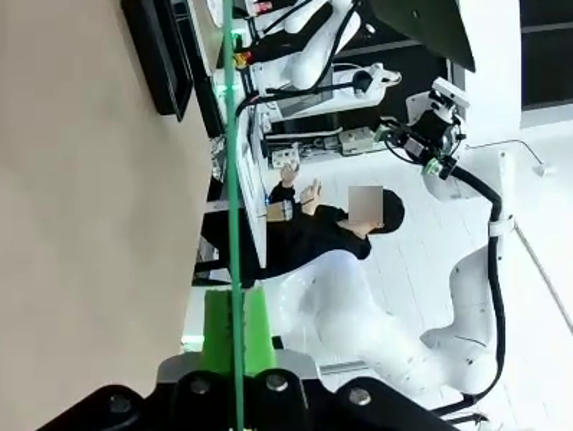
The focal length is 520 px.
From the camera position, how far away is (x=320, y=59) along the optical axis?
1935 mm

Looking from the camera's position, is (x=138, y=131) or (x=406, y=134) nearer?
(x=138, y=131)

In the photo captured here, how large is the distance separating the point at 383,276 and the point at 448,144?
3.618 metres

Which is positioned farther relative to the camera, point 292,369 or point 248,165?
point 248,165

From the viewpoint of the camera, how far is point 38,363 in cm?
30.8

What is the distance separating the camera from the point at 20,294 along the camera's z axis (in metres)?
0.303

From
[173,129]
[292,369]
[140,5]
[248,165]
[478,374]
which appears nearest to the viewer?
[292,369]

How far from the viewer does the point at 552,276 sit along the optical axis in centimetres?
379.0

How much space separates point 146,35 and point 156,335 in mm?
356

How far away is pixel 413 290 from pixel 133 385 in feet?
13.043

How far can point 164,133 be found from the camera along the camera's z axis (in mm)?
684

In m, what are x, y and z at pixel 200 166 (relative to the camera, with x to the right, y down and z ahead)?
(-0.141, -0.081, 0.854)

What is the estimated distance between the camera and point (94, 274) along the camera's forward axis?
41.6 cm

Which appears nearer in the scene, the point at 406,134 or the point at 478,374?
the point at 406,134

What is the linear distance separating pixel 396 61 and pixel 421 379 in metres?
4.490

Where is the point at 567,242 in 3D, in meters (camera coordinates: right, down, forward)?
(2.387, 0.262, 3.993)

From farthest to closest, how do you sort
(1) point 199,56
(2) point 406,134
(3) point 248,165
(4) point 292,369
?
(3) point 248,165
(1) point 199,56
(2) point 406,134
(4) point 292,369

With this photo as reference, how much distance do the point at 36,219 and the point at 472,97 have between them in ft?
17.266

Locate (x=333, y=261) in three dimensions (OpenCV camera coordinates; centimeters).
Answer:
(9.0, 8.8, 99.3)

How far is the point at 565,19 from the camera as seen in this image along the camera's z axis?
4.538 meters

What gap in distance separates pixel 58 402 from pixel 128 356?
0.437 feet

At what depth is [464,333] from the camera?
3.446 feet

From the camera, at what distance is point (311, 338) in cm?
92.1
